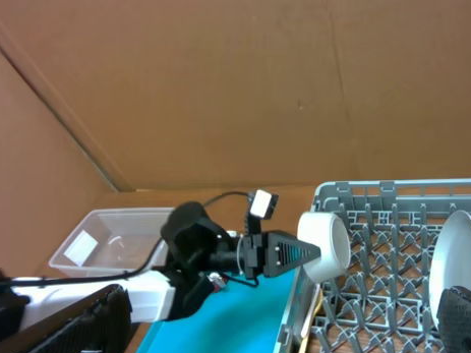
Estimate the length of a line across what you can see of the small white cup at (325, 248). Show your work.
Actual span: about 10.1 cm
Endpoints: (318, 213), (331, 277)
Span in pixels = sqrt((331 - 318)^2 + (277 - 213)^2) = 65 px
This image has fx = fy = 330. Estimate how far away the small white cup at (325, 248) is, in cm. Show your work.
Depth = focal length * actual span / span in pixels = 330 * 10.1 / 65 = 51.3 cm
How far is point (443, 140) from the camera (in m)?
0.71
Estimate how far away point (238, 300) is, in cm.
69.5
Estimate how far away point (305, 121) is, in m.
0.77
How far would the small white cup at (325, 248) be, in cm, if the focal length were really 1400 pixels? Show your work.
Depth = focal length * actual span / span in pixels = 1400 * 10.1 / 65 = 217.5 cm
